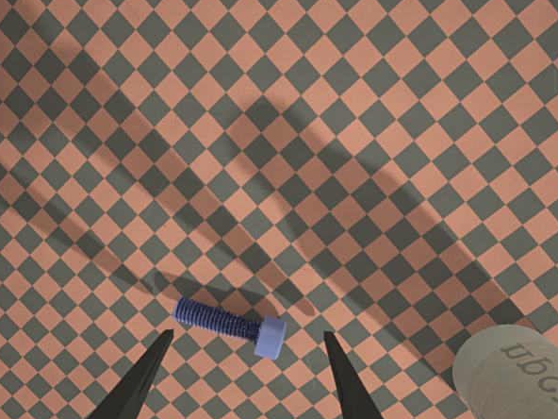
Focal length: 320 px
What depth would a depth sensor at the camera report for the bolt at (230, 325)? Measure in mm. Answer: 150 mm.
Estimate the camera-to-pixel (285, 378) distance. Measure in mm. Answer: 167 mm.
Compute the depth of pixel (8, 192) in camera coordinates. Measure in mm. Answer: 165 mm.
